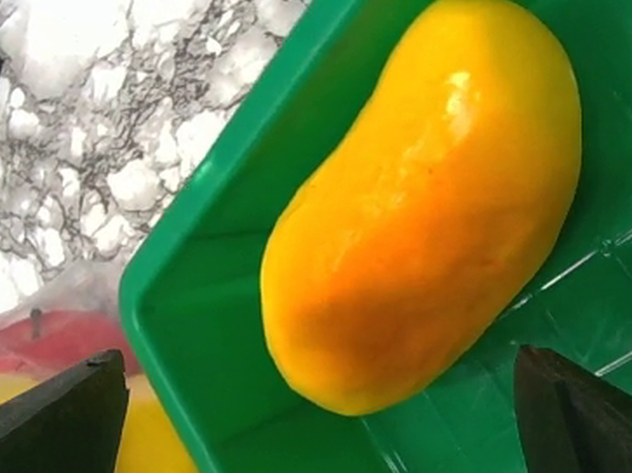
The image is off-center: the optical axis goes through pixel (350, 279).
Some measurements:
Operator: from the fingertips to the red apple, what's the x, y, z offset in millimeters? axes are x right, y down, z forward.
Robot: (-126, 8, 148)
